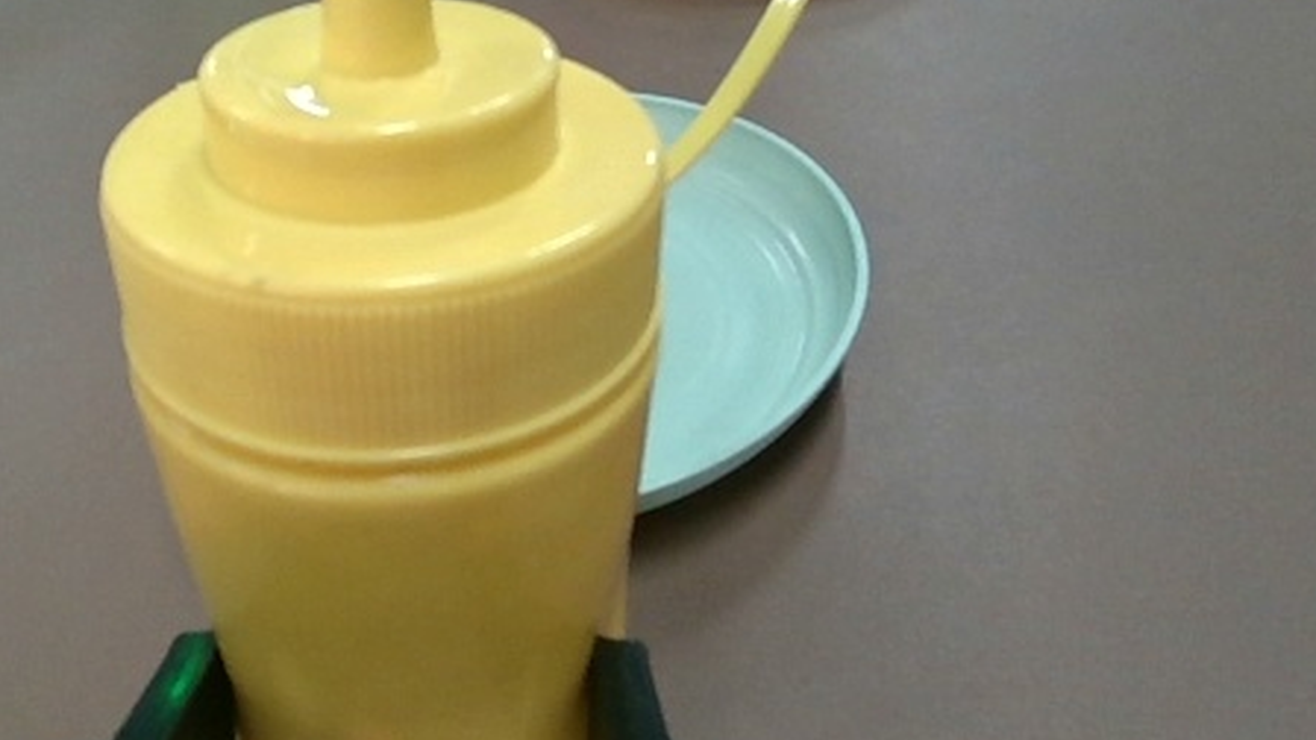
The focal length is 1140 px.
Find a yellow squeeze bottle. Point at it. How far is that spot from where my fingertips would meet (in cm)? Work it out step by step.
Where the fingertips would meet: at (417, 703), depth ≈ 16.4 cm
Yellow squeeze bottle: at (383, 465), depth ≈ 10.1 cm
Ahead = object depth - fingertip depth = 10.1 - 16.4 = -6.3 cm
Right of the fingertips ≈ 0.1 cm
Down from the fingertips ≈ -4.4 cm
Total distance = √(ahead² + right² + down²) = √((-6.3)² + 0.1² + (-4.4)²) = 7.7 cm
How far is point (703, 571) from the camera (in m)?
0.273
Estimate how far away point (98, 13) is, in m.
0.601
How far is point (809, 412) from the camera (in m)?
0.308
